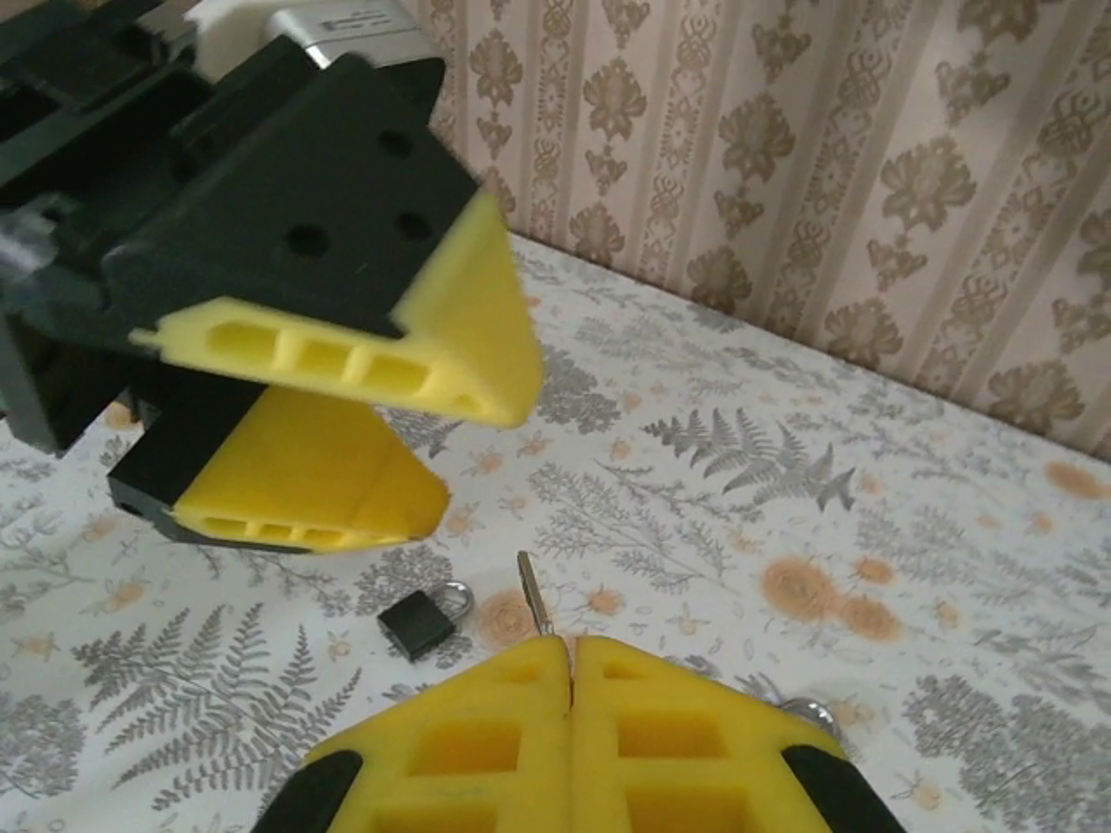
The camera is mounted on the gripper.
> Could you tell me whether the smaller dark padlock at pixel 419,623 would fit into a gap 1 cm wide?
no
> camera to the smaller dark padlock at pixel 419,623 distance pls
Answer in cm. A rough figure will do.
It's about 36 cm away.
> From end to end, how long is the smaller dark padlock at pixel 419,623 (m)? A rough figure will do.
0.05 m, roughly.
